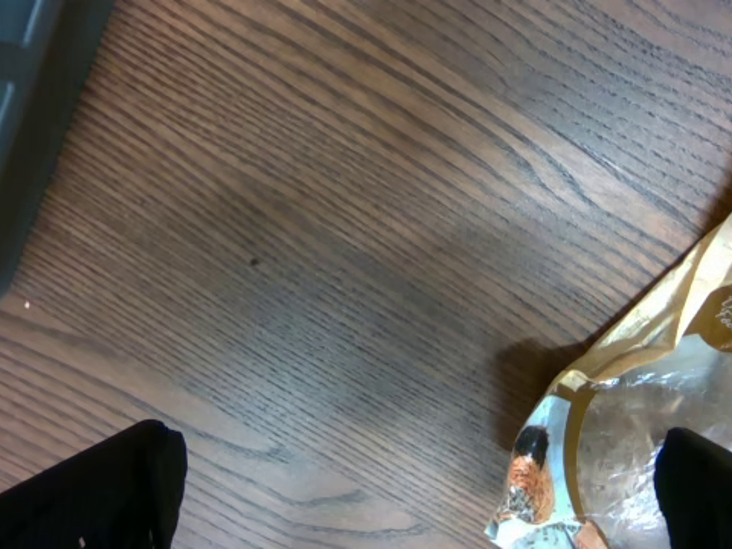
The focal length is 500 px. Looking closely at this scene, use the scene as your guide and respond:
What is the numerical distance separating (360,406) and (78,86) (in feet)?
0.523

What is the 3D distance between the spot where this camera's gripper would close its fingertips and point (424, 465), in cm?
12.2

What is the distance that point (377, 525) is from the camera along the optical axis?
0.711ft

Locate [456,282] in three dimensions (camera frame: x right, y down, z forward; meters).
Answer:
(0.035, 0.003, 0.187)

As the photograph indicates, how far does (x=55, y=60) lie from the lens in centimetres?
17.1

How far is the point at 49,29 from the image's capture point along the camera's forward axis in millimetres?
147

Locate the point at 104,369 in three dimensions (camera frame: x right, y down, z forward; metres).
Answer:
(-0.109, 0.040, 0.220)

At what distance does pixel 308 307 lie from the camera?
0.198 meters

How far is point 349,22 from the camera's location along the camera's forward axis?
172mm

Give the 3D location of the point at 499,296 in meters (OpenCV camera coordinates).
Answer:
(0.051, 0.008, 0.185)

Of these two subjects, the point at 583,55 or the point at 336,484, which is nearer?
the point at 583,55

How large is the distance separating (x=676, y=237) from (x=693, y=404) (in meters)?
0.060

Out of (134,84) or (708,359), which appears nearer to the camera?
(708,359)

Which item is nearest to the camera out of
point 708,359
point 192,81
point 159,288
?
point 708,359

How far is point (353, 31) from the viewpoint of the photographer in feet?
0.566

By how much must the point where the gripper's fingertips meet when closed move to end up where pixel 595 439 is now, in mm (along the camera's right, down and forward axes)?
(67, 21, 62)

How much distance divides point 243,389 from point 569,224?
0.479 feet

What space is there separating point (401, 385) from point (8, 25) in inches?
6.45

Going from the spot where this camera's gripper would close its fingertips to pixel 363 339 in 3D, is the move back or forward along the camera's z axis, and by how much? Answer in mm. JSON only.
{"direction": "forward", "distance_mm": 103}

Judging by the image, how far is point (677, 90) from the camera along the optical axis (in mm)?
159

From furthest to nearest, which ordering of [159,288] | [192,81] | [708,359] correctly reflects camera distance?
[159,288]
[192,81]
[708,359]

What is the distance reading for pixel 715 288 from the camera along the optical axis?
158 mm

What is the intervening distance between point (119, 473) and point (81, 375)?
16.1 cm

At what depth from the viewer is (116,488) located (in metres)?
0.083

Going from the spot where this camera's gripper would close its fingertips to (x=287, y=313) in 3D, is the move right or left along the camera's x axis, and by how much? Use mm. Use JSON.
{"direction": "left", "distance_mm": 39}

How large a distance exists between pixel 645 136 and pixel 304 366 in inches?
6.11

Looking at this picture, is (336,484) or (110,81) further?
(336,484)
